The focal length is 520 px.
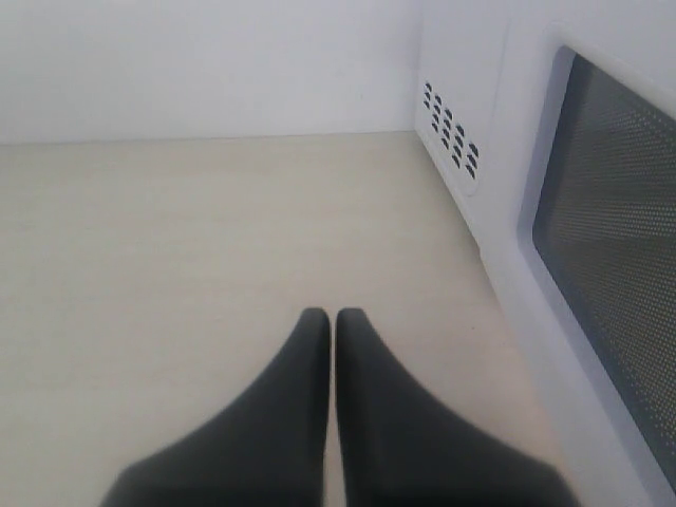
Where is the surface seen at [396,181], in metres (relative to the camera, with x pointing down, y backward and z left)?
(-0.053, -0.561, -0.066)

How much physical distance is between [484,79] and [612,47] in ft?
0.572

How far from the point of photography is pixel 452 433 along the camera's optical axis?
66 millimetres

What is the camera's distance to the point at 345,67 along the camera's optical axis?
2.017ft

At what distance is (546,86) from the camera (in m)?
0.295

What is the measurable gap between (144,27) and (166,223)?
0.235 meters

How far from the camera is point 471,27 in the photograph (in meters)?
0.419

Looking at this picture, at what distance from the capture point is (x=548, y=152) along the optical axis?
30.9cm

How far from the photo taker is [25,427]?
0.316 m

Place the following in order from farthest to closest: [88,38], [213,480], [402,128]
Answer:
[402,128] > [88,38] > [213,480]

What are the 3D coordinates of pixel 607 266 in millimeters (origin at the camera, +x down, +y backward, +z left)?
(19, -265, -137)

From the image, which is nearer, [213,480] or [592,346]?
[213,480]

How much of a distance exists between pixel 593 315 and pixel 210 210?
0.361m

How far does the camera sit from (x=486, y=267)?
1.376 ft

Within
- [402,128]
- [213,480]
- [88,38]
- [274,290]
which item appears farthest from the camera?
[402,128]

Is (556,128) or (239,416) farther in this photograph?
(556,128)

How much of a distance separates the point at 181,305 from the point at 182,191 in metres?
0.184

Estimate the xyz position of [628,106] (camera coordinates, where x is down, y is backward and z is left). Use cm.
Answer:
(-5.6, -23.6, -13.1)

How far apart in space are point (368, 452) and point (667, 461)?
23.5cm

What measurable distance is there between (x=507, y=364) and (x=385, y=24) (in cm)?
40.6

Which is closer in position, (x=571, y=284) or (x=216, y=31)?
(x=571, y=284)

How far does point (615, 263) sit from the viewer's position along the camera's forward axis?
259mm

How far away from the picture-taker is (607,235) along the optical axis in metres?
0.263
